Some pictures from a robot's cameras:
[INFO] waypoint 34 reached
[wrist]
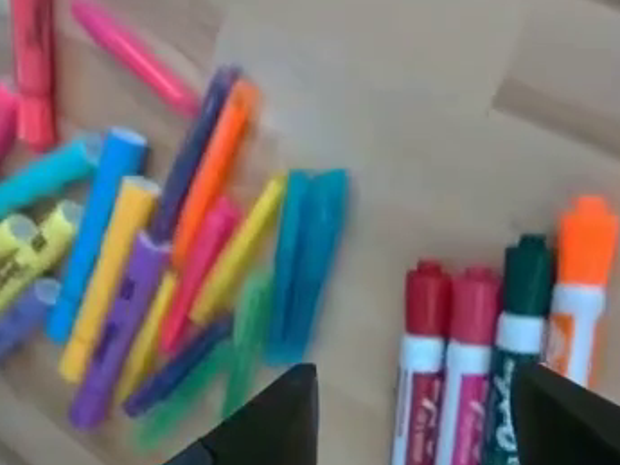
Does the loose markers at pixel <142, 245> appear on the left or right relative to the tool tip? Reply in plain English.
Left.
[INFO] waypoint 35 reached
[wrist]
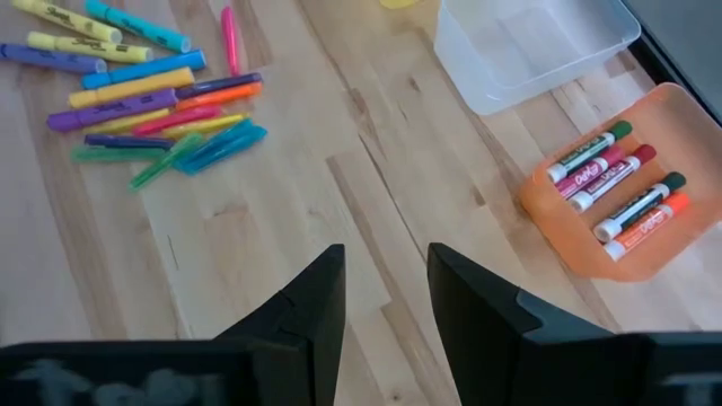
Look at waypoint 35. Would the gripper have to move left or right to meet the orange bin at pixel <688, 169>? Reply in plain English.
Right for the orange bin at pixel <688, 169>.
